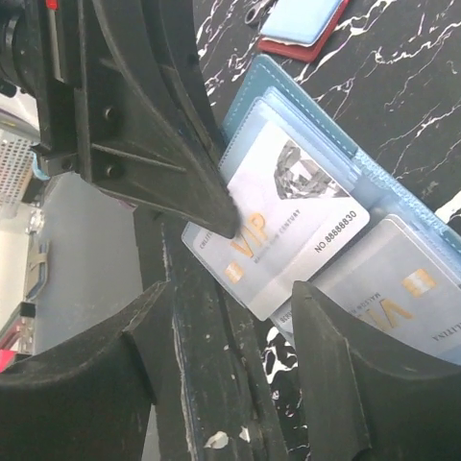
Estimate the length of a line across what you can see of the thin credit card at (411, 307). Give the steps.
True size ≈ 5.4 cm
Endpoints: (353, 247), (451, 349)
Size in the image = √((451 - 353)² + (349 - 247)²) = 141 px
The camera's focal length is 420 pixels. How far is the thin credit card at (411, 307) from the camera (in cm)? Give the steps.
Depth = focal length · true size / size in the image = 420 · 5.4 / 141 = 16.1 cm
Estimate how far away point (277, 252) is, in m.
0.181
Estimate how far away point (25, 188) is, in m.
1.028
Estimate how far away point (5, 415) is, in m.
0.047
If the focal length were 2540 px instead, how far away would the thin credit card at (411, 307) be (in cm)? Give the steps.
Depth = focal length · true size / size in the image = 2540 · 5.4 / 141 = 97.3 cm
